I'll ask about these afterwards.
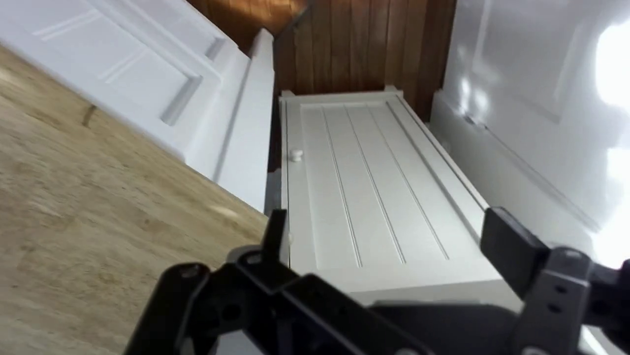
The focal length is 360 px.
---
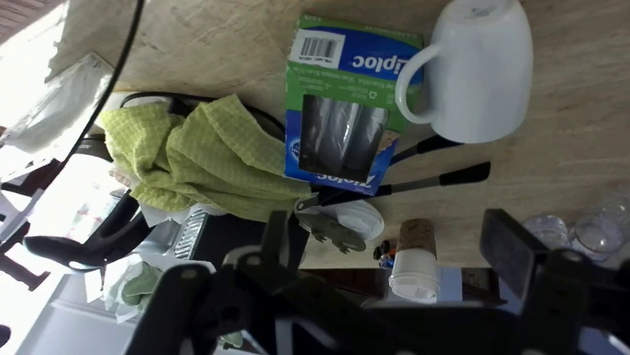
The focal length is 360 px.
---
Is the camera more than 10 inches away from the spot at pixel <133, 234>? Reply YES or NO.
YES.
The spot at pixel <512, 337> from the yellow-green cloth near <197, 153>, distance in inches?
19.3 inches.
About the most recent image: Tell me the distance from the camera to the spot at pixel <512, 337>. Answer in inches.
3.0 inches.
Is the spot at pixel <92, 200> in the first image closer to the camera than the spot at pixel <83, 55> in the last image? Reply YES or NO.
YES.
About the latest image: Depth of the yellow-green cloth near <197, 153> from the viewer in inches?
20.2 inches.
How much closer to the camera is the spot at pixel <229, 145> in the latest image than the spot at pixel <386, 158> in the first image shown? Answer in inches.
13.0 inches.
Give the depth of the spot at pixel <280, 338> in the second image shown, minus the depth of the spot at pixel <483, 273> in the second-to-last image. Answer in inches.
-16.4 inches.
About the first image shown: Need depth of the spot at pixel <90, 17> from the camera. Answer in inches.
14.4 inches.
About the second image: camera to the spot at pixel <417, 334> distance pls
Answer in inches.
3.4 inches.
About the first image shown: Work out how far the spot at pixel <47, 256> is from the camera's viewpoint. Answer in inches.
12.3 inches.
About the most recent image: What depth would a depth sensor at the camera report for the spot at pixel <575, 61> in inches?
14.3 inches.
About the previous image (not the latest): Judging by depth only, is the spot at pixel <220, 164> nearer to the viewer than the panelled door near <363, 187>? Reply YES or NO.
YES.
